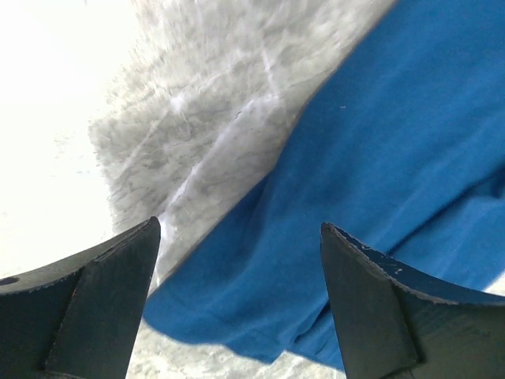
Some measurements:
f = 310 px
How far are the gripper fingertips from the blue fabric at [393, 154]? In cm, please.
9.8
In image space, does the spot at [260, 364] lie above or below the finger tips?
below
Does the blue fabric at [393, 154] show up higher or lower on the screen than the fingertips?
higher
